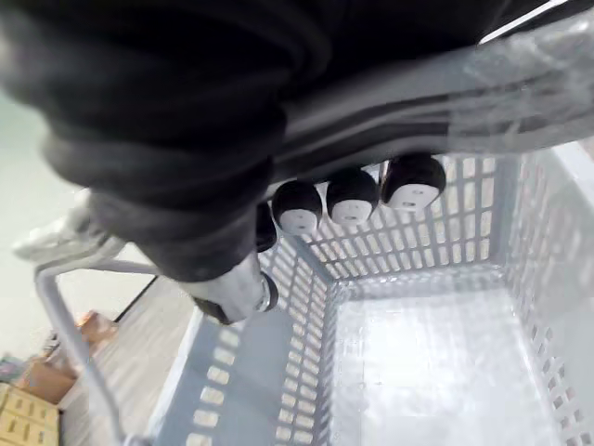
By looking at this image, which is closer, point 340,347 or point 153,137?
point 153,137

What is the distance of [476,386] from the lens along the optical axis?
0.256 metres

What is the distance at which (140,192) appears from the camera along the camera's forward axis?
0.055 metres

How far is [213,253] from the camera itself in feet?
0.227

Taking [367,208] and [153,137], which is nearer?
[153,137]

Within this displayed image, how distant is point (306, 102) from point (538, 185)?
18.6cm

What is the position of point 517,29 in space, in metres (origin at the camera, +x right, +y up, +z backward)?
(0.058, 0.052, -0.069)

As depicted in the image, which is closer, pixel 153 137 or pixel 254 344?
pixel 153 137

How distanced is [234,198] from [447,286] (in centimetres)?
32.6

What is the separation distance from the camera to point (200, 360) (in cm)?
20.9

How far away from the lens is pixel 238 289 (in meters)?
0.086

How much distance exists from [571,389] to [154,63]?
26.7 centimetres

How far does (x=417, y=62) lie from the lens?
0.217ft

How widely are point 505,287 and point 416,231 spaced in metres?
0.102

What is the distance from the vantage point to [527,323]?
0.247 meters

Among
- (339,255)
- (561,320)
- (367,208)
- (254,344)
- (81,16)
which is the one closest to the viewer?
(81,16)

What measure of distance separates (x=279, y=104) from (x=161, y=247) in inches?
1.75

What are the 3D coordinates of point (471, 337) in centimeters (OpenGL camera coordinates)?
(18.3, -10.3, -27.9)

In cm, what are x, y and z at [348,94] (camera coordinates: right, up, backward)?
(1.5, 3.6, -7.2)

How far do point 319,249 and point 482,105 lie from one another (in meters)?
0.288

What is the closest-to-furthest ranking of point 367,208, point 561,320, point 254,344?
point 367,208, point 561,320, point 254,344

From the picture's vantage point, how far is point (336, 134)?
0.083 meters

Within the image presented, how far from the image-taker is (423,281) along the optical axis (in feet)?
1.094
